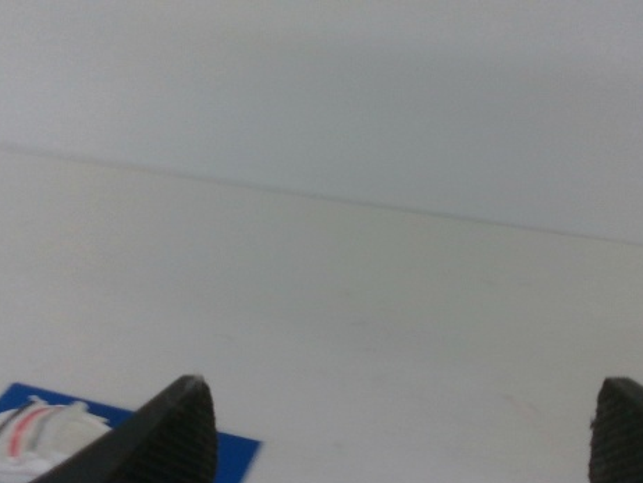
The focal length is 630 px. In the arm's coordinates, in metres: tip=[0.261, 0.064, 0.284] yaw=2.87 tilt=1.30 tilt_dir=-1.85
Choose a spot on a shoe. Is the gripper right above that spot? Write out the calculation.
Shoe: pixel (46, 434)
Spot straight below the gripper: below the picture
Error right in the picture ≈ -0.199 m
Error up in the picture ≈ 0.165 m
Picture right, in the arm's axes = (cos(yaw), sin(yaw)) = (cos(2.87), sin(2.87)) = (-0.963, 0.268)
Picture up, in the arm's axes = (-sin(yaw), cos(yaw)) = (-0.268, -0.963)
Move = error right × picture right + error up × picture up = -0.199 × (-0.963, 0.268) + 0.165 × (-0.268, -0.963) = (0.147, -0.212) m
New position = tip + move = (0.261, 0.064) + (0.147, -0.212) = (0.408, -0.148) m
Length of the move = √(0.147² + (-0.212)²) = 0.258 m
Lined up (within 0.02 m)? 0.258 ≥ 0.02, so no
